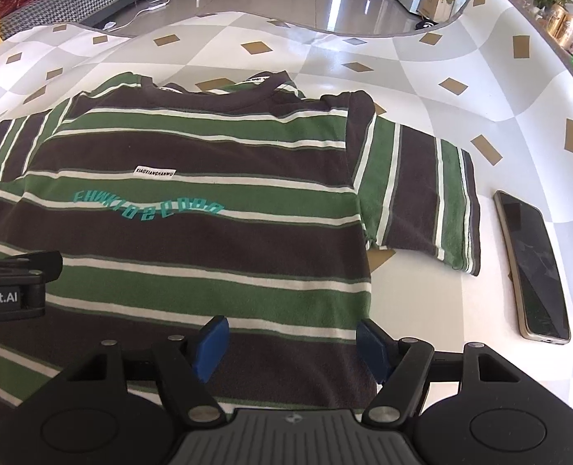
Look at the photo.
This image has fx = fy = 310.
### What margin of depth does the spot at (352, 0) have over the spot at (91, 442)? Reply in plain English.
How much farther the spot at (352, 0) is than the spot at (91, 442) from the camera: 180.2 cm.

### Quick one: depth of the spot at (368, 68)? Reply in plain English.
The spot at (368, 68) lies at roughly 45.8 cm from the camera.

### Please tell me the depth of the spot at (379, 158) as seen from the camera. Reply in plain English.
The distance from the camera to the spot at (379, 158) is 27.9 cm.

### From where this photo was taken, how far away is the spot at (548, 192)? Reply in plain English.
The spot at (548, 192) is at a depth of 28.9 cm.

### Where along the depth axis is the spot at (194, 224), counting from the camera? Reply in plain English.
From the viewpoint of this photo, the spot at (194, 224) is 21.9 cm away.

